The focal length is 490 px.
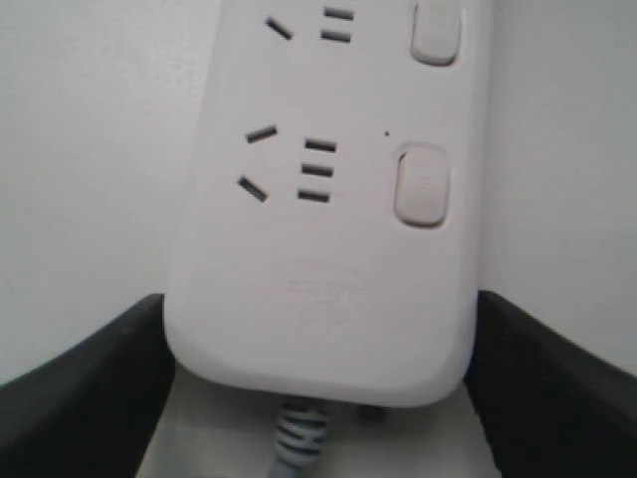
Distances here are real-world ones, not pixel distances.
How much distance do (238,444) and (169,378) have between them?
0.95 inches

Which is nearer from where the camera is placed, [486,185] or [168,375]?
[168,375]

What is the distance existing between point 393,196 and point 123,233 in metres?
0.076

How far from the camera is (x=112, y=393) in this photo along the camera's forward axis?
0.323ft

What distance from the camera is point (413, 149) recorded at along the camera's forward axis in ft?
0.377

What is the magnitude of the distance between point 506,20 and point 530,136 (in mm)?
41

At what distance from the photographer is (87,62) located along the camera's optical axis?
0.147m

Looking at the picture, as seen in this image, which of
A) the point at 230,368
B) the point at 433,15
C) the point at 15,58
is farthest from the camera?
the point at 15,58

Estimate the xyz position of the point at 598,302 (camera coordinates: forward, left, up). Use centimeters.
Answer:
(14.3, -8.1, -2.5)

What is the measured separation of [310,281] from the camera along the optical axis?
10.5 cm

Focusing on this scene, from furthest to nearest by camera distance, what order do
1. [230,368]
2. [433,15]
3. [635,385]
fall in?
1. [433,15]
2. [230,368]
3. [635,385]

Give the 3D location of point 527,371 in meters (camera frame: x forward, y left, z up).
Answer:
(0.085, -0.036, -0.027)

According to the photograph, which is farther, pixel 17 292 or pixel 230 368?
pixel 17 292

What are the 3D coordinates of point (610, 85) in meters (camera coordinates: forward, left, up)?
(0.160, -0.095, 0.042)

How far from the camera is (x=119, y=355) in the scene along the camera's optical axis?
0.101 m

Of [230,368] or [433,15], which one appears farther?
[433,15]

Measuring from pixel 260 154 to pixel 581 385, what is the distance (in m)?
0.075

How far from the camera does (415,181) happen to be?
0.370 ft

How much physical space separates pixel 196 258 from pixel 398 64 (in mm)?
66

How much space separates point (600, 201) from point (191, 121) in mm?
125

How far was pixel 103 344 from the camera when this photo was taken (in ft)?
0.319

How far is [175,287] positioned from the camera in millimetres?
104

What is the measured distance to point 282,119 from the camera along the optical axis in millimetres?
113
